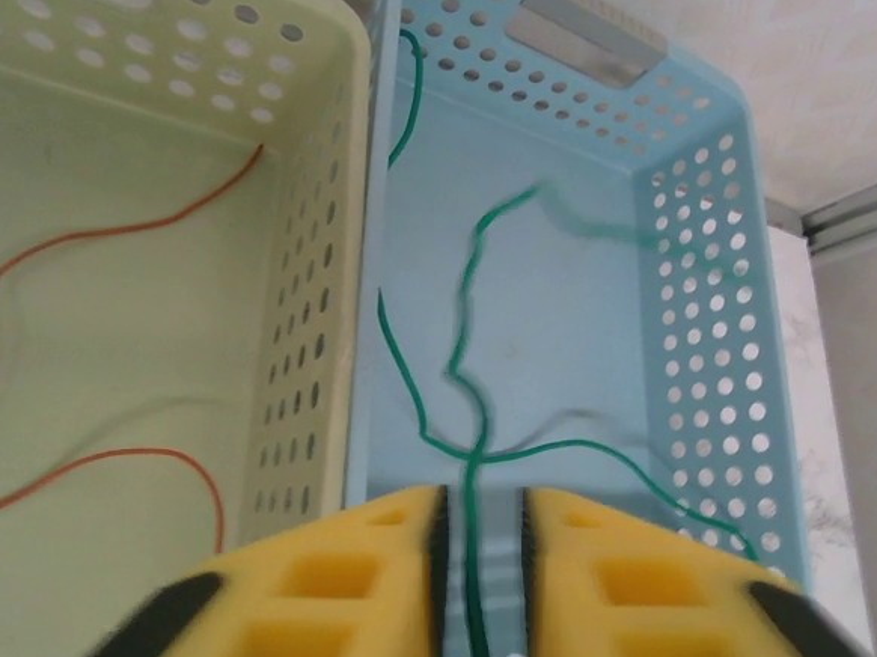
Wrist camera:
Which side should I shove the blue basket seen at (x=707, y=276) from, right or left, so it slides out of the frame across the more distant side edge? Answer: Right.
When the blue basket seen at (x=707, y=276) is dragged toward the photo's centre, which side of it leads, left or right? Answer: Left.
